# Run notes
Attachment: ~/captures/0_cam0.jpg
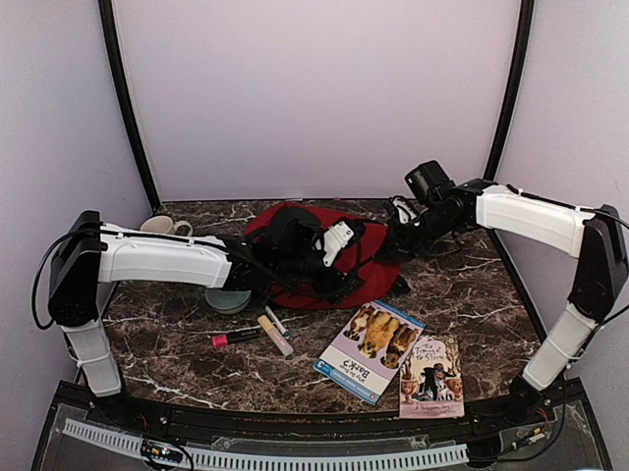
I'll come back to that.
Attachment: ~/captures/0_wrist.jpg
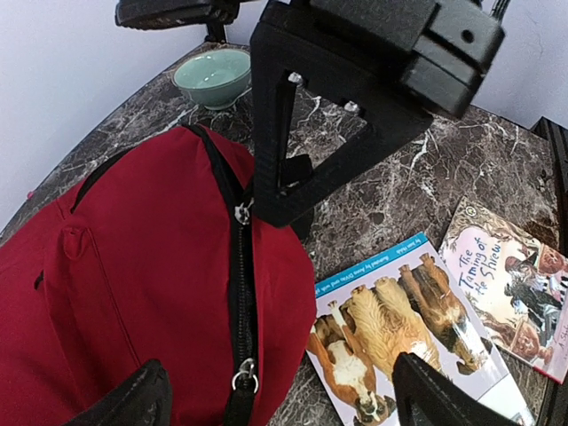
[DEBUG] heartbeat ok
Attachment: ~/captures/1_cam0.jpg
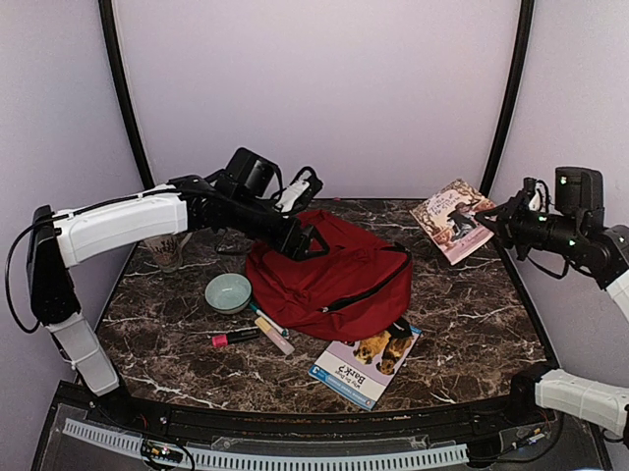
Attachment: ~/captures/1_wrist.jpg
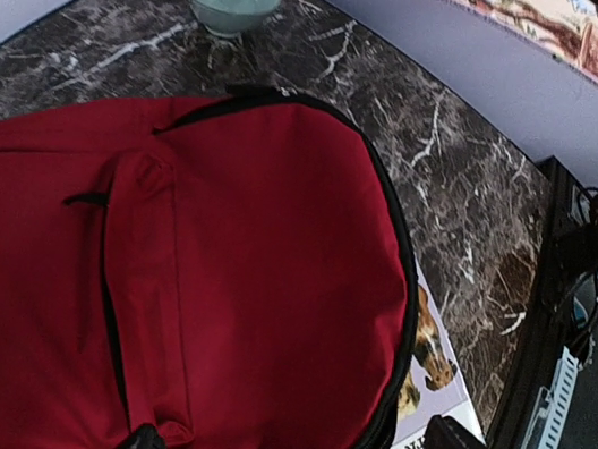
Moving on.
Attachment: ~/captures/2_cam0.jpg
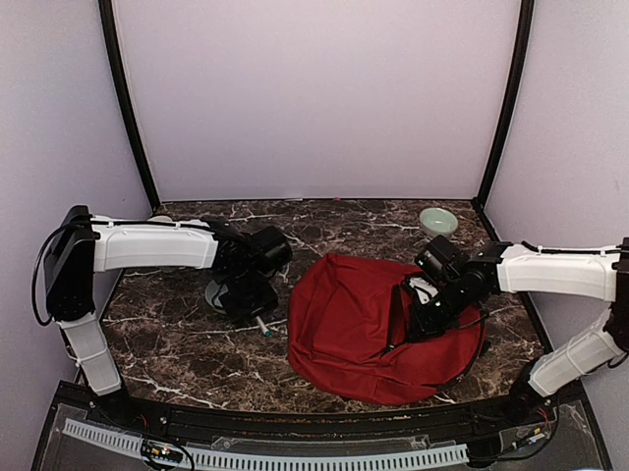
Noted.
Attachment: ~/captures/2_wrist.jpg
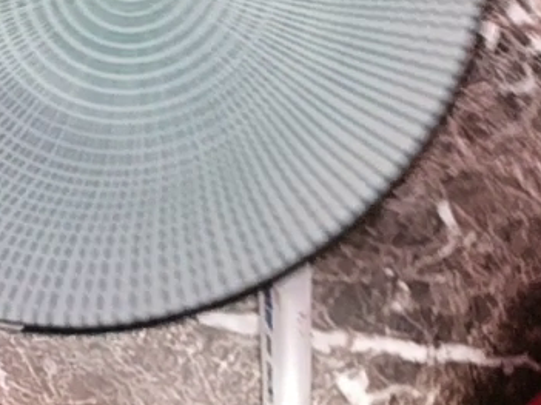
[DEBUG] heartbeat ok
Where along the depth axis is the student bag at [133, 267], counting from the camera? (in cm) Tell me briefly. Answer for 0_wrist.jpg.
About 24.9cm.

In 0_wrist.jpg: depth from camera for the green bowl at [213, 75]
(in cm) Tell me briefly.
Around 42.9cm.

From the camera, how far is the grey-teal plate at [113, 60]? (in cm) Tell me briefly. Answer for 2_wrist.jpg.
Looks like 10.0cm.

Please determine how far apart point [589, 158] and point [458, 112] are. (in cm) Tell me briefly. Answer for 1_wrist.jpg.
Looks like 27.9cm.

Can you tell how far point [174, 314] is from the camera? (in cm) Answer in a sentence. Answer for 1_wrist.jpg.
That's 26.7cm.

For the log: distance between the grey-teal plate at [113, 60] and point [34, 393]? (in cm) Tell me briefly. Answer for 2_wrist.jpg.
About 9.4cm.

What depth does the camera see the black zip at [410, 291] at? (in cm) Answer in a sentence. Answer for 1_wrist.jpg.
I'd say 21.3cm.

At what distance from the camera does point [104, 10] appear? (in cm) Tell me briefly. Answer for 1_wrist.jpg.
Around 40.7cm.

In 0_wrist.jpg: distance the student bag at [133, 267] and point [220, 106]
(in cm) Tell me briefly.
Best guess: 26.9cm.

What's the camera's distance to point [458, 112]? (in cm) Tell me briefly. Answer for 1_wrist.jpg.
53.1cm, roughly.

